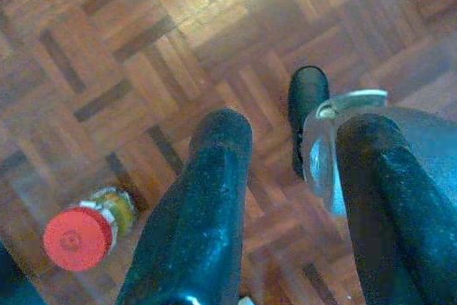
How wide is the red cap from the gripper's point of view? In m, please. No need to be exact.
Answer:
0.10 m.
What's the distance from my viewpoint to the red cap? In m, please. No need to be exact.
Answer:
0.56 m.
